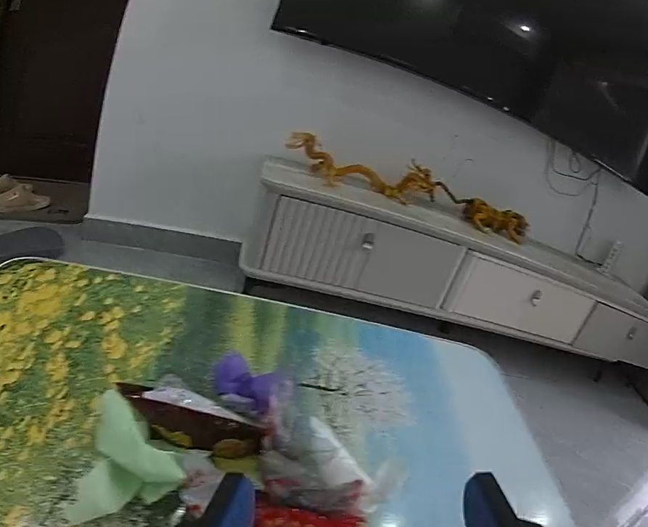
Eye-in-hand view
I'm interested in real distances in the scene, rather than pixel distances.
Measure the straight-line distance from the point at (208, 470) to the point at (464, 1). -> roughly 1.47 m
How far does the camera sit from the point at (589, 154)? -> roughly 1.45 m
How much extra depth does the point at (517, 110) have over the point at (208, 470)? -> roughly 1.16 m
Checking: how far is the point at (464, 1) from my camera right now? -> roughly 1.20 m
